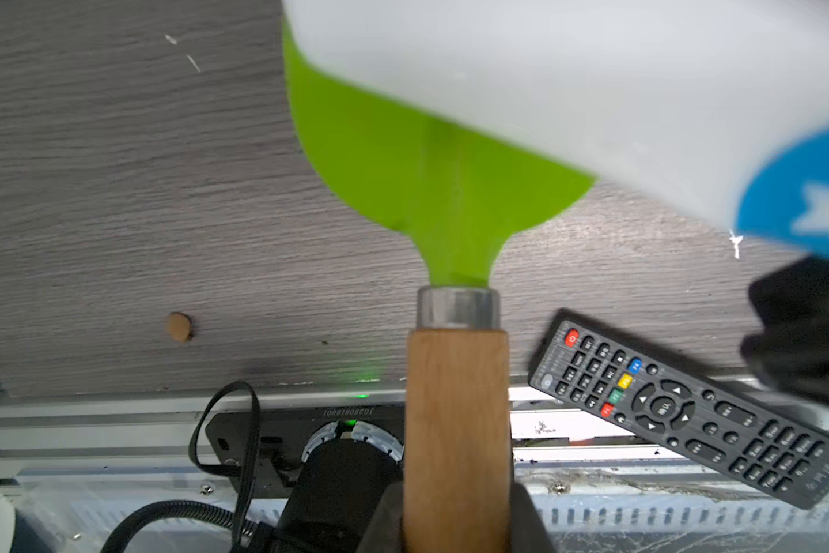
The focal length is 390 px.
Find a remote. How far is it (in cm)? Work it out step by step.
Pixel: (594, 367)
Edges: (677, 453), (710, 380)
Size in the image = √((710 − 677)² + (453 − 380)²) = 80 px
Physical size ≈ 4.4 cm
Distance = focal length × physical size / size in the image = 390 × 4.4 / 80 = 21.5 cm
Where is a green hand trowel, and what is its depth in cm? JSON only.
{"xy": [428, 194], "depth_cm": 8.1}
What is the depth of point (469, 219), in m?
0.079
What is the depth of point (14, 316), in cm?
22.8
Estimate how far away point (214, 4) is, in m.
0.153
